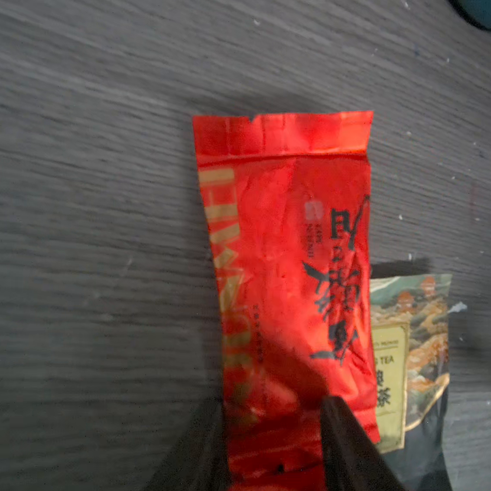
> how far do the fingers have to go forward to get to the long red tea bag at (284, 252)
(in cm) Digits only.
1.1
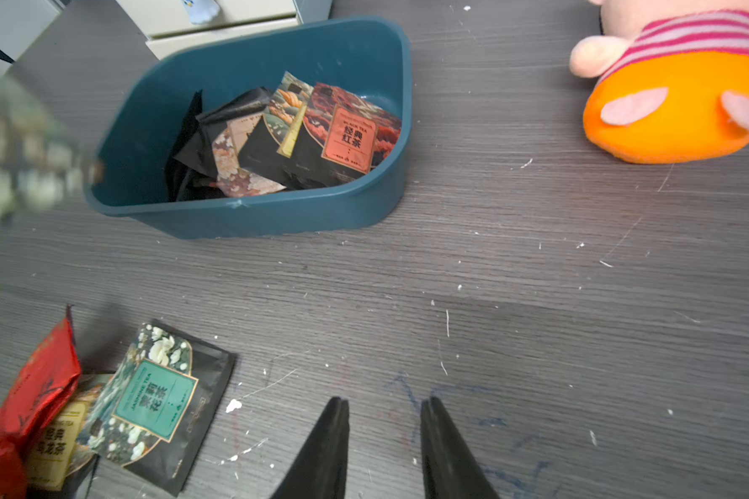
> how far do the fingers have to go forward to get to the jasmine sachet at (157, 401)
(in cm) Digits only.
6.8
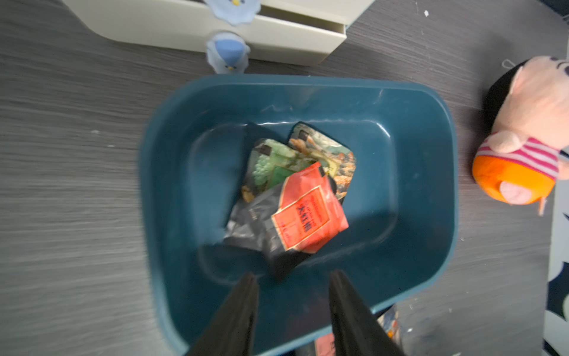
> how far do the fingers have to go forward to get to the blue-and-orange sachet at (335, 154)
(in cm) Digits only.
12.3
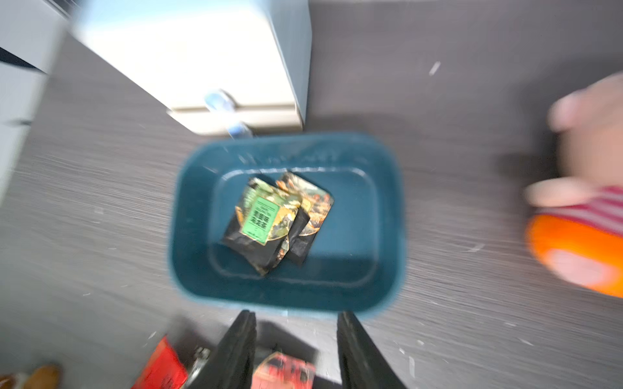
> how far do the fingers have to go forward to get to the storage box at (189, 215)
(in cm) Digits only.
16.0
